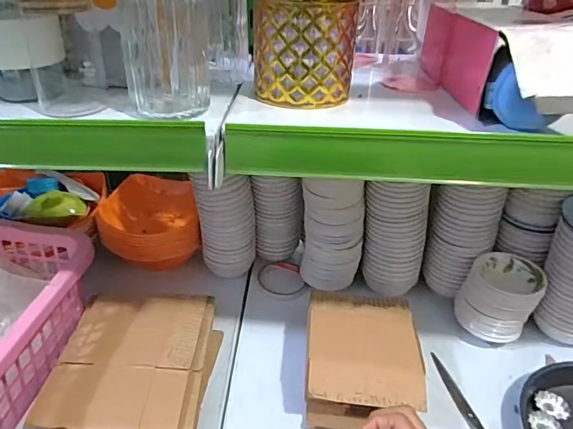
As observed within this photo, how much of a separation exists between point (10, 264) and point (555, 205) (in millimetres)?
764

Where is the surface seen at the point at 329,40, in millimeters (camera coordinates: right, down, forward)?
(37, -157, 388)

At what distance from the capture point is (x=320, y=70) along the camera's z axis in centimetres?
39.7

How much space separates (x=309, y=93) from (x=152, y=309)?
36.9 cm

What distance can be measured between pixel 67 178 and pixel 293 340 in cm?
49.1

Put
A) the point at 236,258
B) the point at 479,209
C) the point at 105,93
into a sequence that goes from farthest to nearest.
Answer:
the point at 236,258
the point at 479,209
the point at 105,93

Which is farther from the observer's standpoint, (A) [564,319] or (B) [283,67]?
(A) [564,319]

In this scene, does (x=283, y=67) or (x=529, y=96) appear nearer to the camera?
(x=529, y=96)

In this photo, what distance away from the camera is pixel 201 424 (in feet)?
1.72

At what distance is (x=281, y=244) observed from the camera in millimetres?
738

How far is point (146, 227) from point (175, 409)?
1.156ft

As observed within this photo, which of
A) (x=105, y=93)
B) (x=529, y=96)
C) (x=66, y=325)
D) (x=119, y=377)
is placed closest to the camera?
(x=529, y=96)

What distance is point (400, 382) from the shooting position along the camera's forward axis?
1.660 feet

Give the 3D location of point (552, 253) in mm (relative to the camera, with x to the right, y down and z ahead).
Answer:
(358, 51, 621)

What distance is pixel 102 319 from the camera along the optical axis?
0.58 meters

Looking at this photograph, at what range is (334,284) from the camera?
69.8 centimetres

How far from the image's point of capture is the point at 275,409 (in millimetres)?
548

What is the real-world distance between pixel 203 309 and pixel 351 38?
1.329ft

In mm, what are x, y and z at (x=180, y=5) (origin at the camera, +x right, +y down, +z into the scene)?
(-100, -197, 393)

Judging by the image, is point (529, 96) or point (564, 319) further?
point (564, 319)

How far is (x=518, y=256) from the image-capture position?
64.3cm

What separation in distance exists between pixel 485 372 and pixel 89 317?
546mm

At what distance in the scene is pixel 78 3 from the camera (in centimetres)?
35.9
